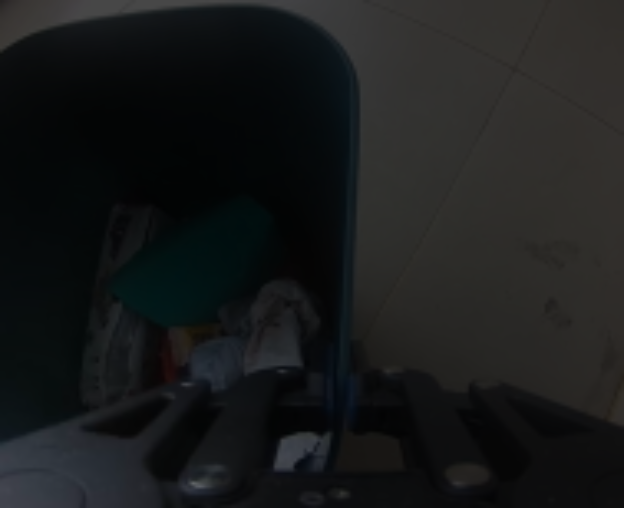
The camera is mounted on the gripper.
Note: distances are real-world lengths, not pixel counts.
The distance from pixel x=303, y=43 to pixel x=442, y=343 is 33.2 centimeters.
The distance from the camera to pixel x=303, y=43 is 14.8 centimeters.
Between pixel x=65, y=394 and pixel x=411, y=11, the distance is 63.8 centimeters.
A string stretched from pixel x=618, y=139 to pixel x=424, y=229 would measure 33.6 centimeters.
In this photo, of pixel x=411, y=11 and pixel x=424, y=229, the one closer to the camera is pixel x=424, y=229.
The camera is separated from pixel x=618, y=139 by 48.2 centimeters.
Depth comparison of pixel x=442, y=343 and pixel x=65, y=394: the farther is pixel x=442, y=343.
